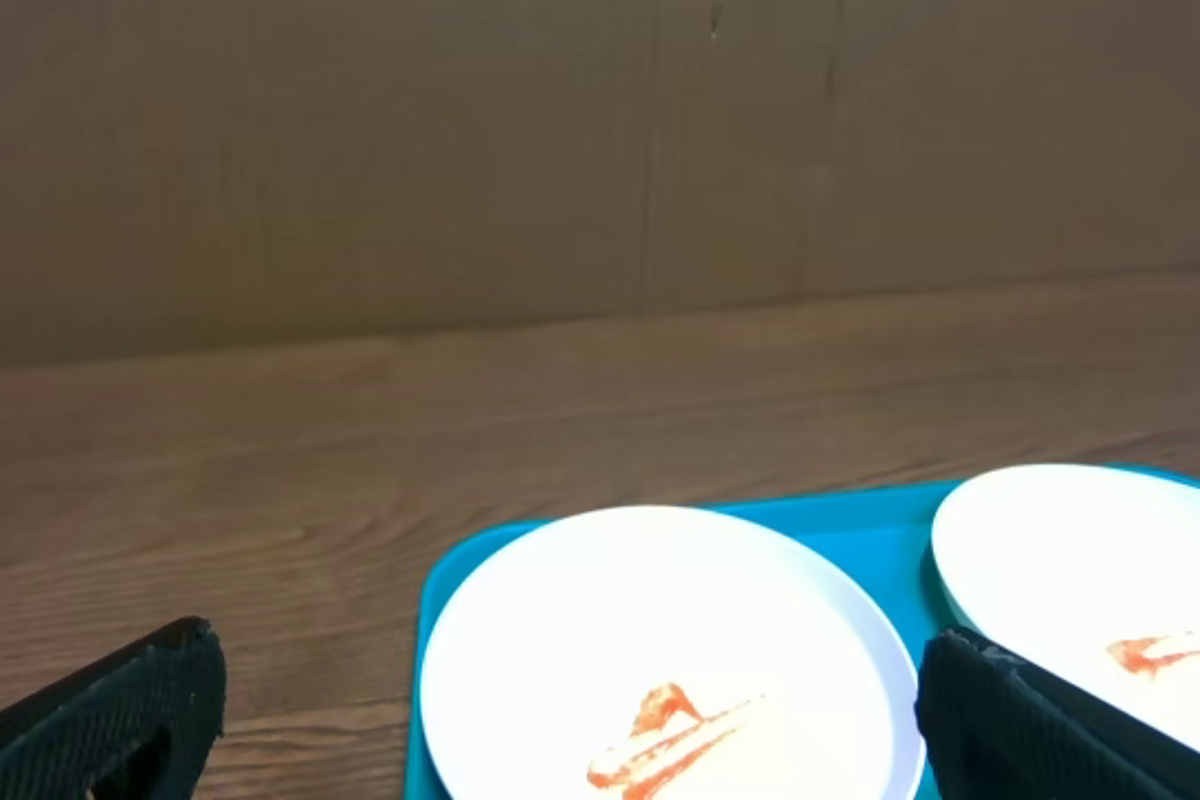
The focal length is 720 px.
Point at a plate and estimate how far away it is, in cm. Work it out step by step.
Pixel: (665, 663)
Opposite edges: (425, 653), (907, 653)
Apparent size = 907 - 425 = 482 px
Actual size ≈ 18.6 cm
Distance = focal length × actual size / apparent size = 720 × 18.6 / 482 = 27.8 cm
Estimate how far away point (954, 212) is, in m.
0.63
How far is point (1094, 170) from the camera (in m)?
0.63
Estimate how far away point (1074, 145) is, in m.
0.62
